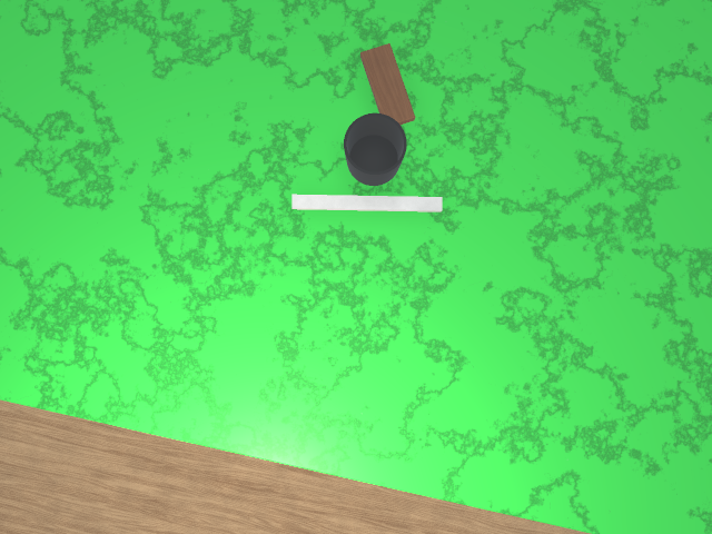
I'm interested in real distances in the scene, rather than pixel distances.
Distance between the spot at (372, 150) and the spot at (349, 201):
0.10 m
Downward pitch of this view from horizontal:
85 degrees
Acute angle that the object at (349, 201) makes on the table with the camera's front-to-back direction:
89 degrees
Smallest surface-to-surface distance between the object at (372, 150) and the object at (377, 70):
0.01 m
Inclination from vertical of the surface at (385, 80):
90 degrees
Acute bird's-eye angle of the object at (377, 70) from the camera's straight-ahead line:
18 degrees
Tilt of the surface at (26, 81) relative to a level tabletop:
0 degrees
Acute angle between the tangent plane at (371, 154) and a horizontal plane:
0 degrees
